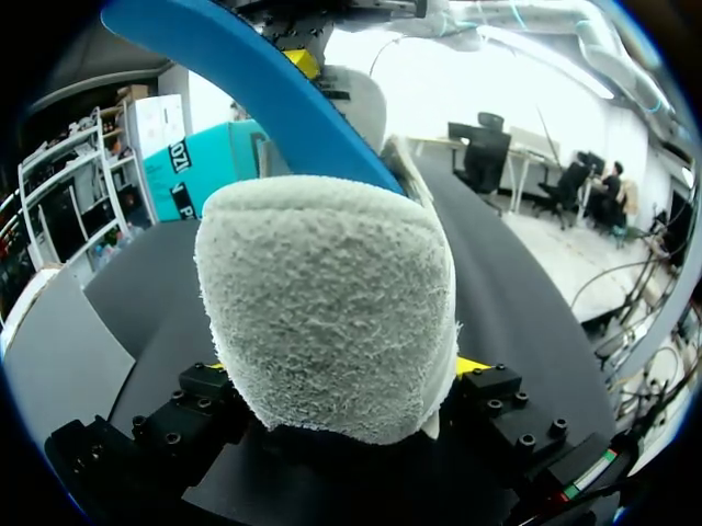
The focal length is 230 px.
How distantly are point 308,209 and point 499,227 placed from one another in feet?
1.064

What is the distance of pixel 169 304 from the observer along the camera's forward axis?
0.576 ft

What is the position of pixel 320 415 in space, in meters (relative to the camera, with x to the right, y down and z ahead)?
(-0.009, 0.040, 0.054)

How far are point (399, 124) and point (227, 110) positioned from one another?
8.456 ft

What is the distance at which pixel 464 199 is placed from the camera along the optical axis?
369mm

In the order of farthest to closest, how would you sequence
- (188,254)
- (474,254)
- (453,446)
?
(188,254), (474,254), (453,446)

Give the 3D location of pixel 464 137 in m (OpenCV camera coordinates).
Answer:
(1.342, -1.592, 2.223)

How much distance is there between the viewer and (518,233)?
6.097 feet

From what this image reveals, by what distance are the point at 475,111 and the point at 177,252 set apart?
3.376m

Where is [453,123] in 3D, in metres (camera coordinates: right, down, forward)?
(1.241, -1.809, 2.246)

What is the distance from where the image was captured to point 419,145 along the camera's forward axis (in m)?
2.257

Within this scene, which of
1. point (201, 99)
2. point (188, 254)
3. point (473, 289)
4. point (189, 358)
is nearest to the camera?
point (189, 358)

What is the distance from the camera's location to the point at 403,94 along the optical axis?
87.50 inches

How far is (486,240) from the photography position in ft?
0.812

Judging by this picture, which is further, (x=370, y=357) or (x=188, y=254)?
(x=188, y=254)

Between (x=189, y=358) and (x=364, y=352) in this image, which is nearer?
(x=364, y=352)

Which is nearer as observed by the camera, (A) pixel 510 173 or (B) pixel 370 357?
(B) pixel 370 357

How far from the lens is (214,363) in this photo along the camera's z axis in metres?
0.128

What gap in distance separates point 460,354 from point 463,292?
0.212ft

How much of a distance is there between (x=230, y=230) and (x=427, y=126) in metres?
3.159

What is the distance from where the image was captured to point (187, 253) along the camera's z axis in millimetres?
255

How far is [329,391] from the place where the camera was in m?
0.051

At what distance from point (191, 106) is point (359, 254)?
3.767 meters
